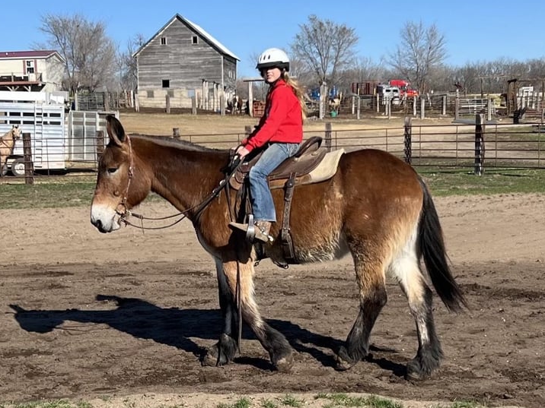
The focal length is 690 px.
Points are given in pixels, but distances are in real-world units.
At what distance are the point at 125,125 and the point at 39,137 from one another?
51.7 ft

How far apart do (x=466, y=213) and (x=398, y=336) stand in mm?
8477

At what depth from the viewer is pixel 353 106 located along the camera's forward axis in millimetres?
54463

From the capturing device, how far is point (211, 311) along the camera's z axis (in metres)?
8.02

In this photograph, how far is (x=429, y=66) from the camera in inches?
3149

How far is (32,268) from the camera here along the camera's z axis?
1077 centimetres

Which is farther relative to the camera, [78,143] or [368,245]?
[78,143]

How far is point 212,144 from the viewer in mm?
31802

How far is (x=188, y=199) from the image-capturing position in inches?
241

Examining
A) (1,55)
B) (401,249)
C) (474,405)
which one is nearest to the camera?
(474,405)

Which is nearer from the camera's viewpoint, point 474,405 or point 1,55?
point 474,405

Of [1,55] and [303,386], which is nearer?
[303,386]

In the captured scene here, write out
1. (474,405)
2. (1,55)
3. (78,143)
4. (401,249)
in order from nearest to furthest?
(474,405)
(401,249)
(78,143)
(1,55)

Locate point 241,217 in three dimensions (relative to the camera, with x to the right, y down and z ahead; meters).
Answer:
(-0.26, 0.12, 5.83)

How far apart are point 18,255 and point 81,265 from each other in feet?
5.04

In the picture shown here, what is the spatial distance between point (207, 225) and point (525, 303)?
4063 mm

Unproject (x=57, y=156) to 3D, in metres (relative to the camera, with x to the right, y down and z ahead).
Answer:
(-7.58, -1.69, 24.18)

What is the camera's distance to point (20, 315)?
7800 mm

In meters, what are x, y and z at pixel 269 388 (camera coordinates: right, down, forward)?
(-0.02, 1.43, 5.30)

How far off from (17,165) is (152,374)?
61.8 feet

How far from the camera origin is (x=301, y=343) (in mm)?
6619

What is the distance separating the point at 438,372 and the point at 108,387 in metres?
2.63

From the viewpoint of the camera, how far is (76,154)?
26.3 m
